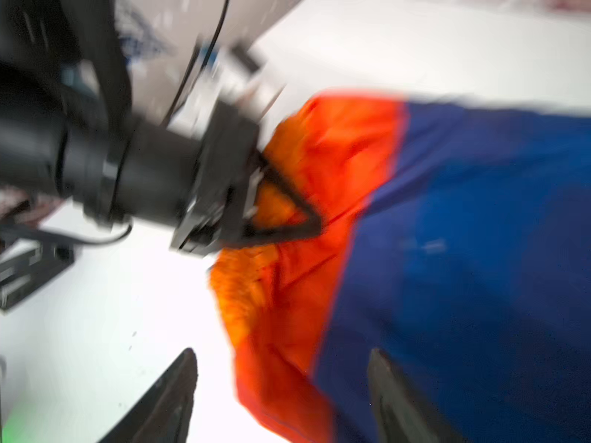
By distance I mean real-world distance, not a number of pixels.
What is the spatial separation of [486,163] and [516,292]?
0.10m

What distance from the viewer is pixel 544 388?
0.15 metres

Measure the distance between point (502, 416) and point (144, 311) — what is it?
29.5 cm

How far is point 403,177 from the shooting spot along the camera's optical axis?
213 millimetres

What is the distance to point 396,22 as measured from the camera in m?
0.37

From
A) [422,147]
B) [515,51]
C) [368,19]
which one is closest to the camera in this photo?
[422,147]

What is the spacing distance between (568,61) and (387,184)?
24.4 cm

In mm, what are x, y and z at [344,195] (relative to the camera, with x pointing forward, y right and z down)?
(214, 41, -21)

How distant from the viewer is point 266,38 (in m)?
0.44

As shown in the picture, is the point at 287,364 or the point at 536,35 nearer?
the point at 287,364

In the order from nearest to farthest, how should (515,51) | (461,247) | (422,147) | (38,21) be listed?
(38,21)
(461,247)
(422,147)
(515,51)

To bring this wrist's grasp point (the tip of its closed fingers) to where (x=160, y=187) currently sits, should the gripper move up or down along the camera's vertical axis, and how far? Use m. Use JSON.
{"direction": "up", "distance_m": 0.066}

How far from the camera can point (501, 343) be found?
163mm

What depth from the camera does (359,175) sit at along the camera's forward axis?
215 mm

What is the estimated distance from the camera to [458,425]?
0.15 metres

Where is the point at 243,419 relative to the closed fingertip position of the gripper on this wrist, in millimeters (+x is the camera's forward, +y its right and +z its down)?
(96, -35, 93)

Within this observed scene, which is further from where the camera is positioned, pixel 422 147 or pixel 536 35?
pixel 536 35

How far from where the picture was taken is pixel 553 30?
0.29 metres

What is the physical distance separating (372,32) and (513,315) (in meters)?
0.38

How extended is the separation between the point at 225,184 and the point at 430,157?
18.0 cm

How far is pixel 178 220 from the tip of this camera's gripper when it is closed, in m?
0.09

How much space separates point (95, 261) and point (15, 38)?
28.3 cm

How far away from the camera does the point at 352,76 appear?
0.34 m

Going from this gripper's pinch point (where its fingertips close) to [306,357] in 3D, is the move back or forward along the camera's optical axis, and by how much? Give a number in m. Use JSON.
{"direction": "forward", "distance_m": 0.079}

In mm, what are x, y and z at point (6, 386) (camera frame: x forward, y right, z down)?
(251, -307, 164)

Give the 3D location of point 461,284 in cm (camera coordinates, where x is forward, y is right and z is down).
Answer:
(17.8, 11.3, 4.1)
